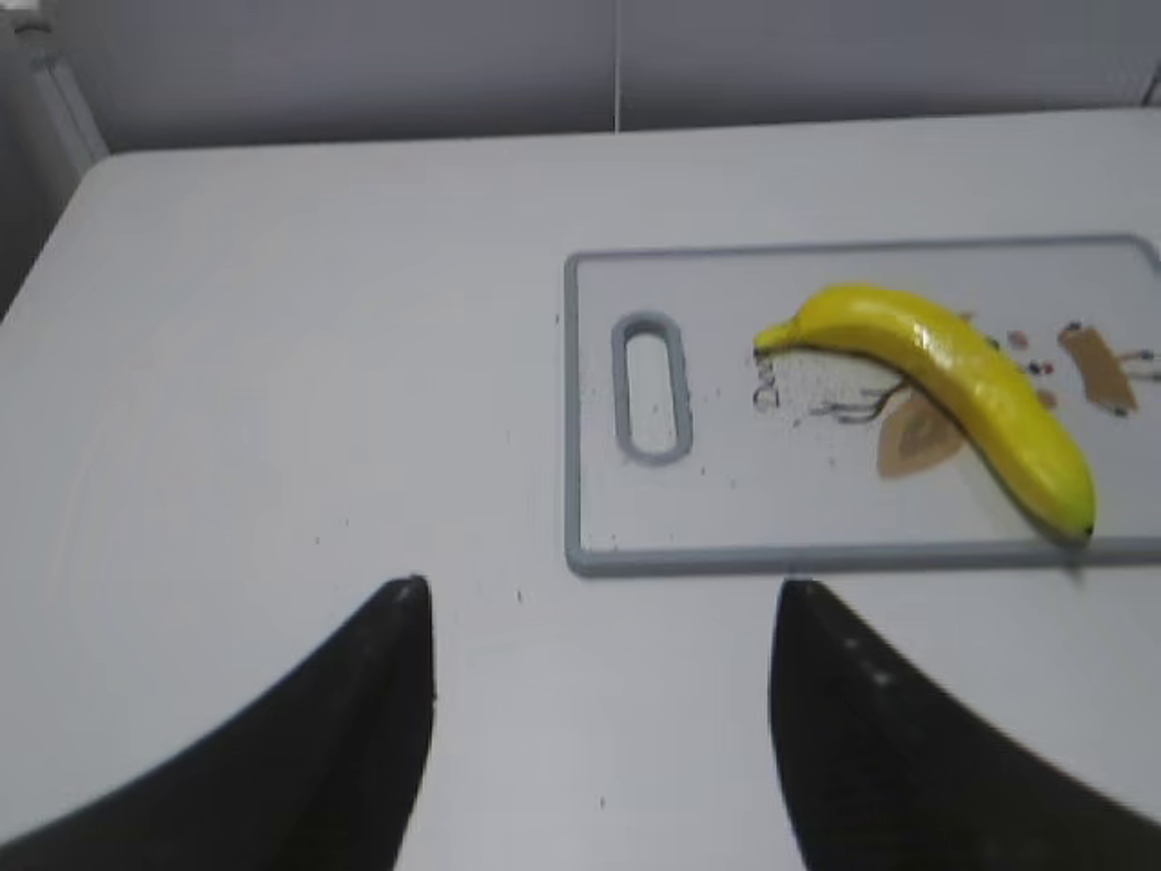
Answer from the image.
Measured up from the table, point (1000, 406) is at 34 millimetres.
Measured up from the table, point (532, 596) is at 0 millimetres.
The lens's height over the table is 373 millimetres.
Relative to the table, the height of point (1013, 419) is 34 millimetres.
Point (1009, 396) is 36 millimetres above the table.
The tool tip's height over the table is 260 millimetres.
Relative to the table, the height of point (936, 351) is 34 millimetres.
